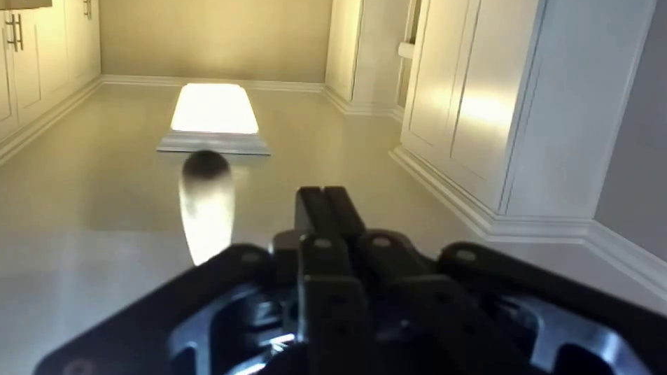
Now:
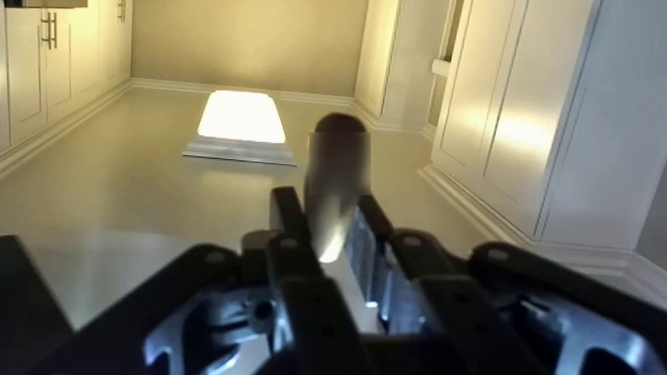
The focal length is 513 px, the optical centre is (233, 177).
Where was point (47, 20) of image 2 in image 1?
[12, 22]
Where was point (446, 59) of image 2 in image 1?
[411, 42]
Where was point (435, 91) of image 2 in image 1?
[402, 73]
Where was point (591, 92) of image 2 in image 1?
[545, 70]
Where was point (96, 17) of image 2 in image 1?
[61, 16]
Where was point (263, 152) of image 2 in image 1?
[237, 144]
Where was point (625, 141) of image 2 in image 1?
[579, 116]
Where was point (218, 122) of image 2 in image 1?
[190, 116]
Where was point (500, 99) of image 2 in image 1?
[462, 80]
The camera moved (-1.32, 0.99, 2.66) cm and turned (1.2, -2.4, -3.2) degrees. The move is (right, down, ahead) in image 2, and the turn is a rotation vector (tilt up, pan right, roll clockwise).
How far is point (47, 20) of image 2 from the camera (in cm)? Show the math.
In image 1: (12, 22)
Lens distortion: small
Without the rotation = (12, 22) rotated by (-1.2, 2.4, 3.2) degrees = (47, 25)
Parallax in y = 25 - 20 = 5 px, too small to triangulate
Depth: about 218.3 cm
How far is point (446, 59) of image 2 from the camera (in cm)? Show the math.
In image 1: (411, 42)
Lens distortion: small
Without the rotation = (411, 42) rotated by (-1.2, 2.4, 3.2) degrees = (442, 62)
Parallax in x = 442 - 446 = -4 px, too small to triangulate
Depth: about 318.2 cm
